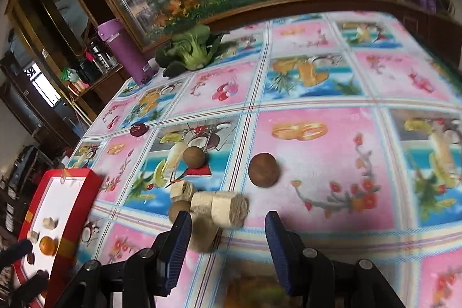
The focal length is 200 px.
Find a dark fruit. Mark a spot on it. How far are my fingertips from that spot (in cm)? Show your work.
Where the fingertips would meet: at (229, 218), depth: about 12.9 cm
Dark fruit: at (262, 168), depth: about 14.1 cm
Forward = object depth - fingertip depth = 14.1 - 12.9 = 1.2 cm
Right of the fingertips: about 2.4 cm
Down from the fingertips: about -3.4 cm
Straight-line distance = sqrt(forward^2 + right^2 + down^2) = sqrt(1.2^2 + 2.4^2 + (-3.4)^2) = 4.3 cm
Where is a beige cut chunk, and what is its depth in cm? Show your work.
Position in the image: (229, 210)
Edge pixels: (228, 227), (230, 192)
Size in pixels = sqrt((230 - 228)^2 + (227 - 192)^2) = 35 px
Real size: about 2.4 cm
Depth = focal length * real size / size in pixels = 200 * 2.4 / 35 = 13.7 cm
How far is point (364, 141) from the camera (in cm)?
14.0
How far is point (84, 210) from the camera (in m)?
0.217
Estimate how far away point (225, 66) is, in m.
0.323
